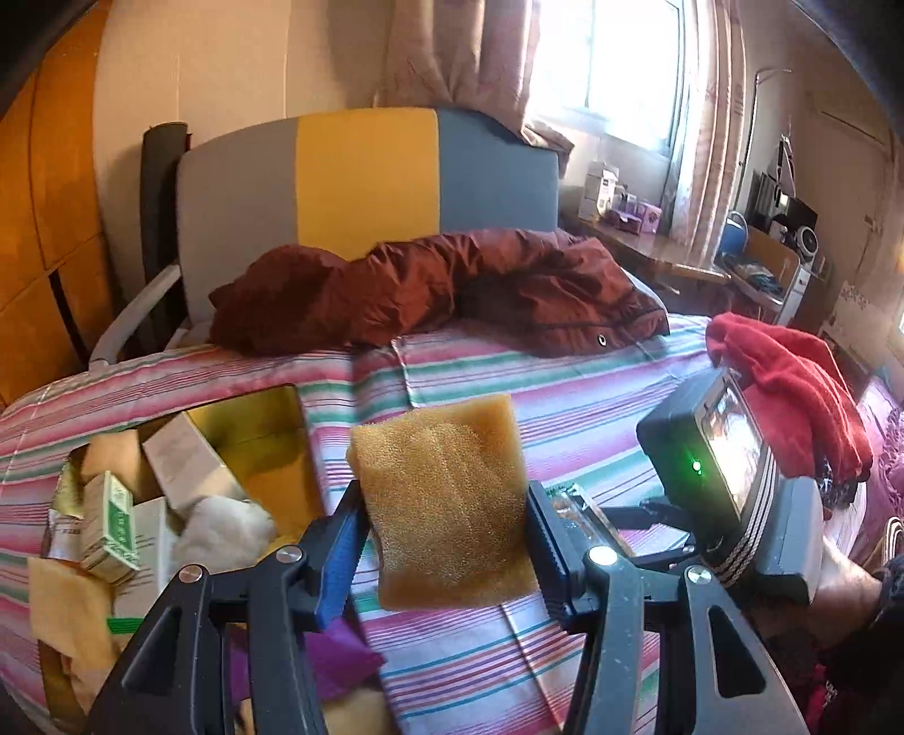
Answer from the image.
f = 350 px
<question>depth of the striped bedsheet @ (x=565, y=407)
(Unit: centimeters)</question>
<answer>33.9 centimeters</answer>
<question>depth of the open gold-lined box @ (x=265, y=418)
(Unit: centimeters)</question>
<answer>26.7 centimeters</answer>
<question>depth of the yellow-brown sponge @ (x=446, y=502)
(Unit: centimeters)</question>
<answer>10.4 centimeters</answer>
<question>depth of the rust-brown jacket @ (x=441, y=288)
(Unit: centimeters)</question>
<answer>38.9 centimeters</answer>
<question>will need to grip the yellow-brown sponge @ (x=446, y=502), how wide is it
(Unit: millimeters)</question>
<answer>50 millimeters</answer>
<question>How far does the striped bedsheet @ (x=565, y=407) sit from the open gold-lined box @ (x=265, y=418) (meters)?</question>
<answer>0.284 meters</answer>
